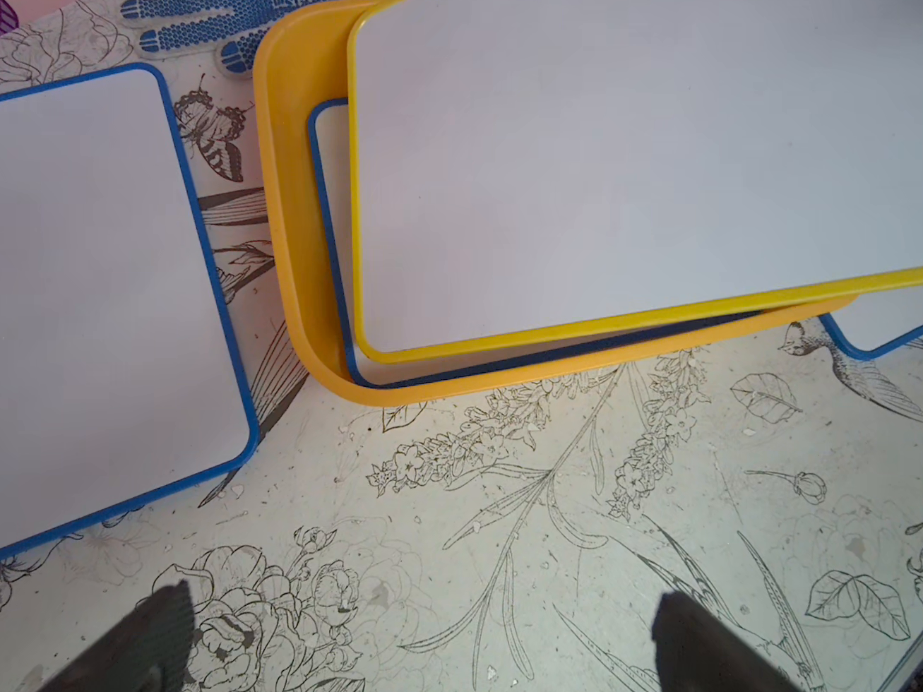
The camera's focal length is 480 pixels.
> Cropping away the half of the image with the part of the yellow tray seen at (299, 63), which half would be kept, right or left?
Right
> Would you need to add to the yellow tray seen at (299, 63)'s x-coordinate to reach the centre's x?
Yes
